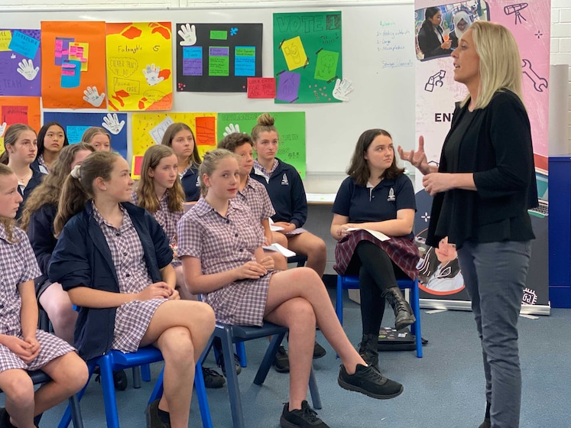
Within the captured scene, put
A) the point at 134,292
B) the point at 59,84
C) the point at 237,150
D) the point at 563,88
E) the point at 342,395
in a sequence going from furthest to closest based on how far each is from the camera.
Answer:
1. the point at 59,84
2. the point at 563,88
3. the point at 237,150
4. the point at 342,395
5. the point at 134,292

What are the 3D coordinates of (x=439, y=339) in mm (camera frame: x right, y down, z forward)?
(832, 677, 3854)

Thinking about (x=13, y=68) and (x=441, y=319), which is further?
(x=13, y=68)

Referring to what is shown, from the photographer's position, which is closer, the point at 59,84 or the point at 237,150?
the point at 237,150

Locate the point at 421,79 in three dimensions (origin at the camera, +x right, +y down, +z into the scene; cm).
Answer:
(83, -82, 438)

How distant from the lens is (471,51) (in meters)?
2.12

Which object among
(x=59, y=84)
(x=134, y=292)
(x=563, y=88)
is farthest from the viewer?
(x=59, y=84)

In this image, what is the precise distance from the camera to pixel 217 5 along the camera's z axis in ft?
16.4

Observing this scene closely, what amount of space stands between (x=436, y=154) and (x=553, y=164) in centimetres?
70

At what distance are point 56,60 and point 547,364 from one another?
152 inches

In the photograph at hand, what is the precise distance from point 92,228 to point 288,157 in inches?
106

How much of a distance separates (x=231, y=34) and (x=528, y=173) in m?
3.33

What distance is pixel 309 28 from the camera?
16.1ft

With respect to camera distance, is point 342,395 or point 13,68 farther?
point 13,68

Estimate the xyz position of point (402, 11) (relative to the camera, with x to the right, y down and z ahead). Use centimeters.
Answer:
(78, -135, 478)

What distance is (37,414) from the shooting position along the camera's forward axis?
2300mm

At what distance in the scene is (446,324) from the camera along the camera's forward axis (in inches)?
164

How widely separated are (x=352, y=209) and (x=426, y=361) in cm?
85

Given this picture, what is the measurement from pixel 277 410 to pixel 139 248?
2.92 feet

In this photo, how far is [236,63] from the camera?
500 cm

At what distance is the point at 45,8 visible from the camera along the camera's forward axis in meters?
5.19

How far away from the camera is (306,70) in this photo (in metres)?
4.92

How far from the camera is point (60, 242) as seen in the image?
7.90ft
